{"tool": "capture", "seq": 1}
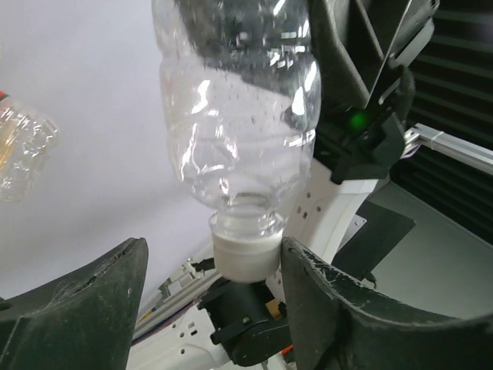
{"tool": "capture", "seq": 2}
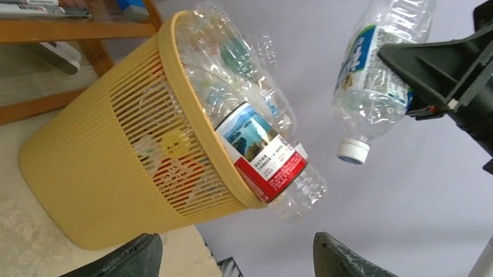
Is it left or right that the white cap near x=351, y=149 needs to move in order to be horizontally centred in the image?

left

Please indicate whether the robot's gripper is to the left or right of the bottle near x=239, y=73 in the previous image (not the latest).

left

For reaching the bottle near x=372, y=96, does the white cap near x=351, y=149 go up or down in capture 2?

up

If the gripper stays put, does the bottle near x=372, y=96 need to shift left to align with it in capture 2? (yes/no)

Yes

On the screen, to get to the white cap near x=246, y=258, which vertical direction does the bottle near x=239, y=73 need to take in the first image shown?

down

